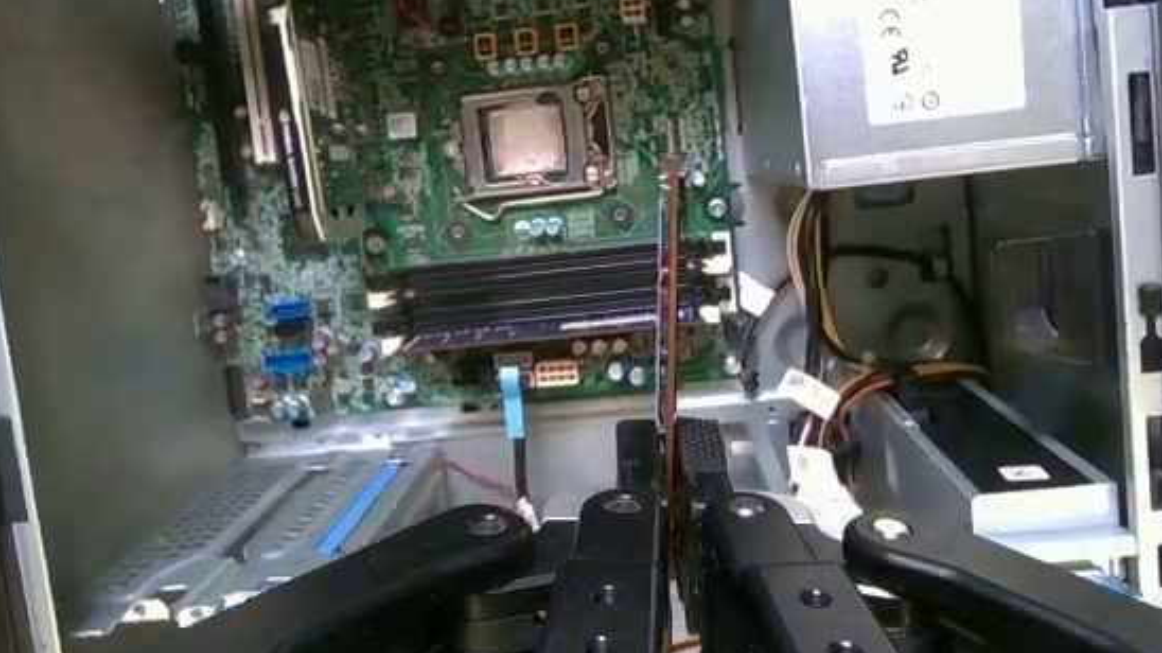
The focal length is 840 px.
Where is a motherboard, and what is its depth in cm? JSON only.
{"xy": [446, 102], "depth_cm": 38.1}
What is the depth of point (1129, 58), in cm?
21.7
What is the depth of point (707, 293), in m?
0.366
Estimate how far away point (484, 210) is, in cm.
38.3
